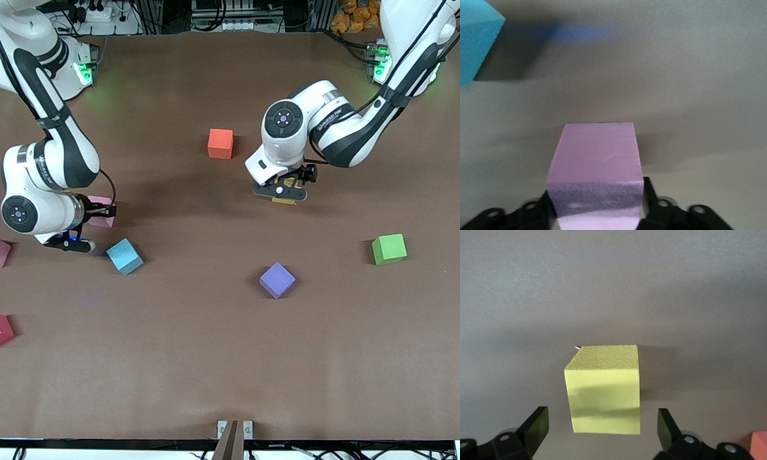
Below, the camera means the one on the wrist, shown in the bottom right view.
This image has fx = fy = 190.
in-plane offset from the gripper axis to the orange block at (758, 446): Right 6.8 inches; down 2.1 inches
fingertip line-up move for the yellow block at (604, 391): Right 0.1 inches; up 1.1 inches
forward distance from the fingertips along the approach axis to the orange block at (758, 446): 1.6 inches
